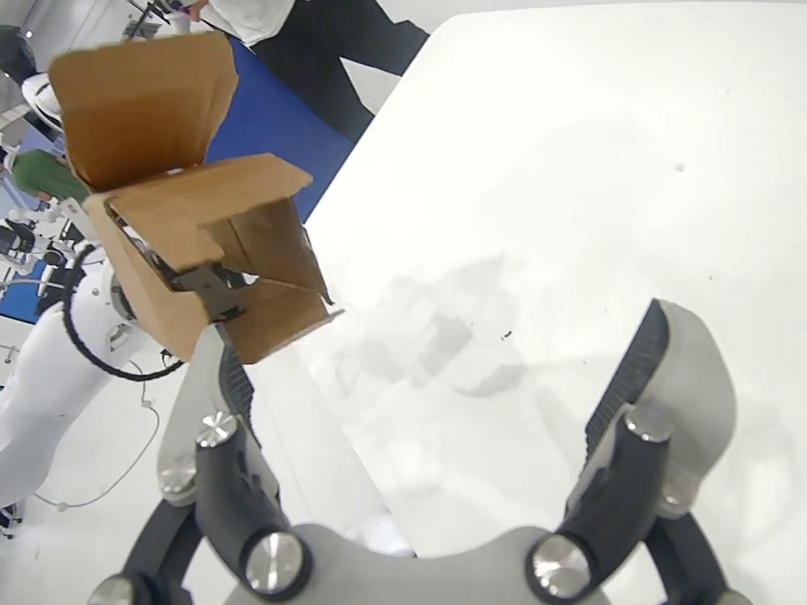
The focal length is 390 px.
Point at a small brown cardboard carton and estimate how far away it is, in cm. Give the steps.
Position in the image: (144, 109)
Edge pixels: (128, 43), (271, 352)
Size in the image = √((271 - 128)² + (352 - 43)²) = 340 px
True size ≈ 15.7 cm
Depth = focal length · true size / size in the image = 390 · 15.7 / 340 = 18.0 cm
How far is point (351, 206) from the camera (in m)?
0.632
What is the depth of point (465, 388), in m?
0.385
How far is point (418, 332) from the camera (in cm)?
44.8
